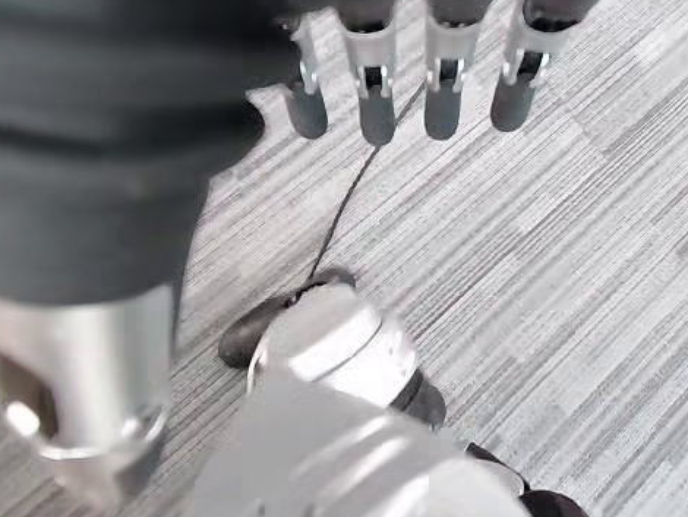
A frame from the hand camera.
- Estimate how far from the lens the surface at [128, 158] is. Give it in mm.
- approximately 64 mm
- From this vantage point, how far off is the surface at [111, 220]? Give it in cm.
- approximately 7.4 cm
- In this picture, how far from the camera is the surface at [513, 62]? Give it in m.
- approximately 0.143 m
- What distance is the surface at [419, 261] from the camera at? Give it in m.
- approximately 0.584 m
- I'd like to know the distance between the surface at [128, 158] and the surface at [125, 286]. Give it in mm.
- approximately 31 mm
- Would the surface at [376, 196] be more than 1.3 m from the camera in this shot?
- no
